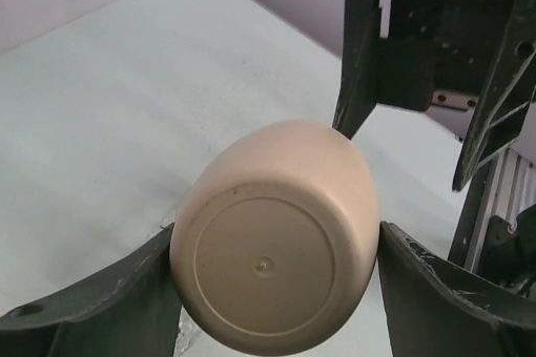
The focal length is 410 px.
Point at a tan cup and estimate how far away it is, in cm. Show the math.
Position in the image: (274, 243)
Edge pixels: (195, 185), (364, 290)
Apparent span = √((364 − 195)² + (290 − 185)²) = 199 px
Actual span ≈ 5.5 cm
Distance from the camera = focal length × actual span / apparent span = 410 × 5.5 / 199 = 11.3 cm
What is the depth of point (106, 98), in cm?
58.2
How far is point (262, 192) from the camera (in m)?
0.107
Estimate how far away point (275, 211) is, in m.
0.107
